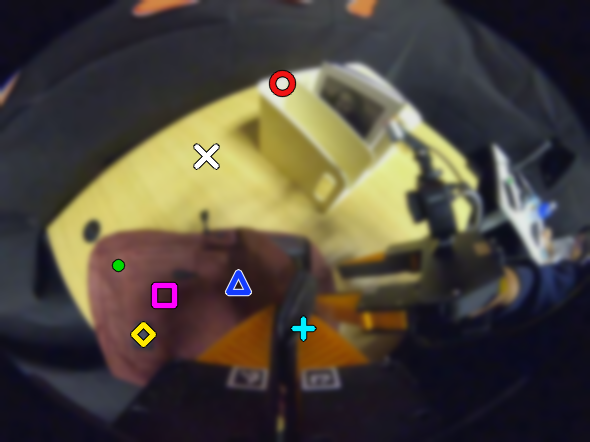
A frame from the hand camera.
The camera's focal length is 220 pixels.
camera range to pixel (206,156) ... 44.2 cm
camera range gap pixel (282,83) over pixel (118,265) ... 11.1 cm
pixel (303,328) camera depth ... 11.0 cm
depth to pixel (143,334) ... 20.1 cm
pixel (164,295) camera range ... 24.2 cm
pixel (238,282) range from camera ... 27.9 cm
